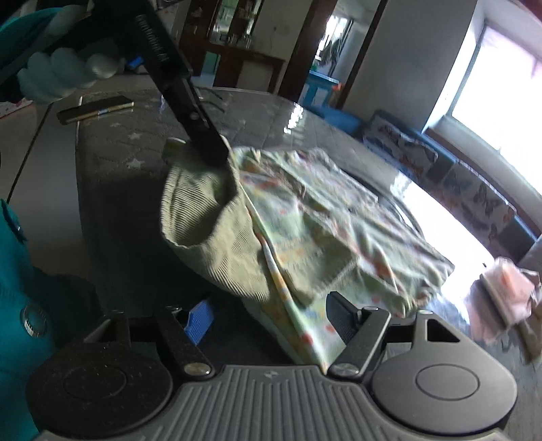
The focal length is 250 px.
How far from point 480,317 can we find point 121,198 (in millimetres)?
524

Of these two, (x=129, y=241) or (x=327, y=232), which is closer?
(x=129, y=241)

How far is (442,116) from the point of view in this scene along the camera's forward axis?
1974 millimetres

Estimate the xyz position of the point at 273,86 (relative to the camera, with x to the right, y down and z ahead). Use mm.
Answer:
(27, -1826, 2740)

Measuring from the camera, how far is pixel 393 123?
1790mm

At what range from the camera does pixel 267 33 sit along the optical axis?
8.258 feet

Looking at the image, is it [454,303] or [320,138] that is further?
[320,138]

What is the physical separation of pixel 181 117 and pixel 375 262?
0.837ft

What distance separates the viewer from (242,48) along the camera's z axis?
2.368 meters

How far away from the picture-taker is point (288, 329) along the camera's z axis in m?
0.169

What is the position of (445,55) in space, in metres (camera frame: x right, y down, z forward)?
(1.453, -1.490, 1.302)

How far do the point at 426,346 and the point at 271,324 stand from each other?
0.129 m

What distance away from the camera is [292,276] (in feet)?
0.674

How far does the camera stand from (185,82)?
11.3cm

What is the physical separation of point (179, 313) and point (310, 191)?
297 millimetres

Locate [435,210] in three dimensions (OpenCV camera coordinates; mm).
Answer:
(400, -58, 520)

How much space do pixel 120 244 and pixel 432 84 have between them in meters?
2.347

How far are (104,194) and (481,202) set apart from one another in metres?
2.033

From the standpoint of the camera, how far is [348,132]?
1780 mm

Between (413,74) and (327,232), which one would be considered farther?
(413,74)

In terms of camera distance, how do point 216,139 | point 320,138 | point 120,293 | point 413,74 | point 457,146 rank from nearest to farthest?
point 216,139
point 120,293
point 320,138
point 413,74
point 457,146

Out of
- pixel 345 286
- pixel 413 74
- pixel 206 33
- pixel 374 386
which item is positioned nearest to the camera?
pixel 374 386

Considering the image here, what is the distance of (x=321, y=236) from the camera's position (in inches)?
10.14
